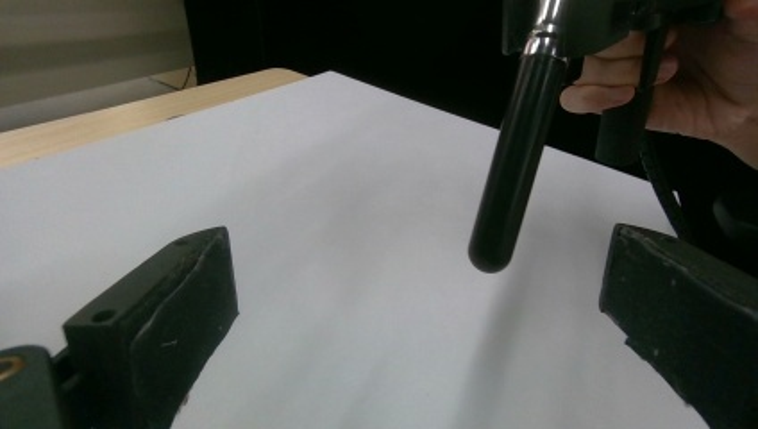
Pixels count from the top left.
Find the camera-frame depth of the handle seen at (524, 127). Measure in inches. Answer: 5.2 inches
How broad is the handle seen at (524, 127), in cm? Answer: 1.4 centimetres
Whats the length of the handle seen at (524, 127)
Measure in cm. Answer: 7.7 centimetres
